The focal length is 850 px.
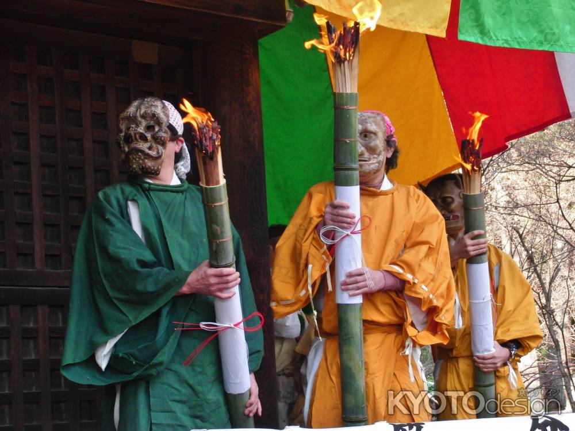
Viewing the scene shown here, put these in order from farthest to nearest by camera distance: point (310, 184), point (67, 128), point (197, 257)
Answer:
point (310, 184), point (67, 128), point (197, 257)

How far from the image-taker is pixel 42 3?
163 inches

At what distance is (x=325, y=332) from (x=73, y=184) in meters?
1.53

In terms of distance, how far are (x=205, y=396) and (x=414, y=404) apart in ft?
3.48

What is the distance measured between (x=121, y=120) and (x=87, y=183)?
2.72 feet

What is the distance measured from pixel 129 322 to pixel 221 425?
601mm

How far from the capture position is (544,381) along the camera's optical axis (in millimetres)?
12719

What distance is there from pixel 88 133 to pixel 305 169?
1.87 m

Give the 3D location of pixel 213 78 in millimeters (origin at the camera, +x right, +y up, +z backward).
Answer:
(-405, 751, -4641)

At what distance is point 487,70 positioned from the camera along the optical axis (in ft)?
20.5

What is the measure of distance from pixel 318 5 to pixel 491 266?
79.5 inches

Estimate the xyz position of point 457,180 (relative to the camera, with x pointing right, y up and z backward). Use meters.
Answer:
(1.07, 0.22, -5.32)

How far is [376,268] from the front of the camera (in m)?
4.11

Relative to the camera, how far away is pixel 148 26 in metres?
4.52

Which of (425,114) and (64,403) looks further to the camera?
(425,114)

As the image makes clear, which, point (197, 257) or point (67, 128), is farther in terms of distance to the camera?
point (67, 128)

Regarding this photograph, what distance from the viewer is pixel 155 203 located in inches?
146

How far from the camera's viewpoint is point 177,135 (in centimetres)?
385

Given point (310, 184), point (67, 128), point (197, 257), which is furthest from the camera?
point (310, 184)

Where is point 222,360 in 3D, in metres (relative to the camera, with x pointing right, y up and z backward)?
(-0.28, -0.62, -3.62)

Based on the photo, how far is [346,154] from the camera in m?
3.79

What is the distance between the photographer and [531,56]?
6141 millimetres
